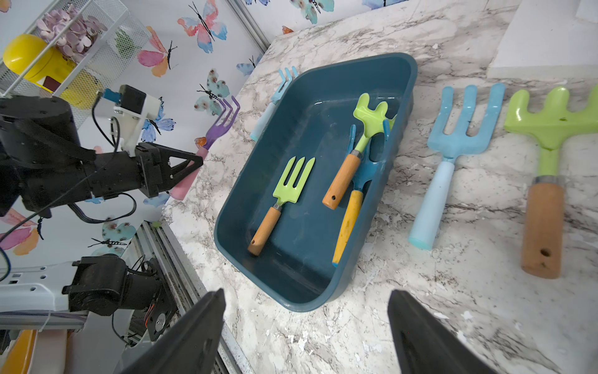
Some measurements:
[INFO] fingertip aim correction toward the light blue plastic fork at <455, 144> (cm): right 19 / up 1
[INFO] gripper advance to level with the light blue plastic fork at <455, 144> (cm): 20
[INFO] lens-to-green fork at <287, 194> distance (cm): 38
